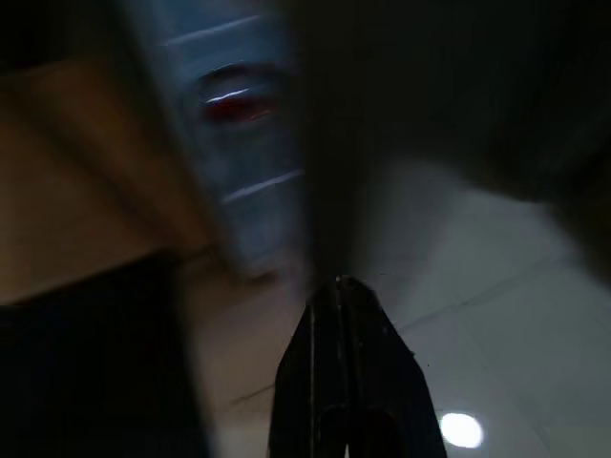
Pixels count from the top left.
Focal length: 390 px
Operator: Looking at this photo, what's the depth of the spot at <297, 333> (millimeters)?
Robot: Maybe 87mm.
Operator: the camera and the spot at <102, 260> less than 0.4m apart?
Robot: no
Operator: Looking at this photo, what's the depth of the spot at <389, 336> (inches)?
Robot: The spot at <389, 336> sits about 3in away.
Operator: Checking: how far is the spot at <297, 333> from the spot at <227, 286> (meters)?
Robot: 0.86m or so.
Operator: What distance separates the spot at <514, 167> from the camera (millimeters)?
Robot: Maybe 846mm.
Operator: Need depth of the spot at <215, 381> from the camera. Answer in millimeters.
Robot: Depth: 805mm.
